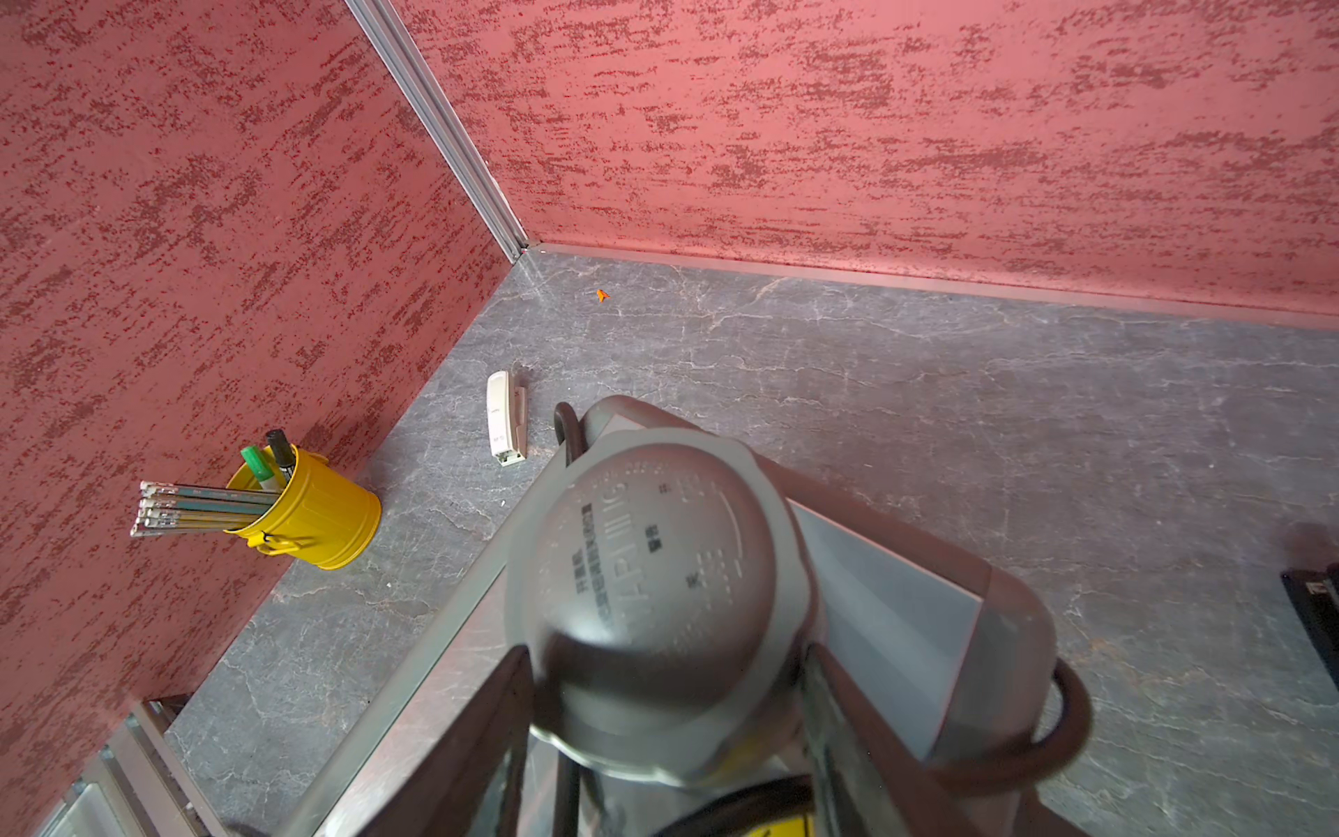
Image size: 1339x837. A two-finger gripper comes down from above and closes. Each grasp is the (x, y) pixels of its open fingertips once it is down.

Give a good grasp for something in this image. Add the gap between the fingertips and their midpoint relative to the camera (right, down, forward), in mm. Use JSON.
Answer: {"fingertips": [[485, 428], [537, 414]], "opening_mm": 70, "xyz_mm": [-180, 13, 566]}

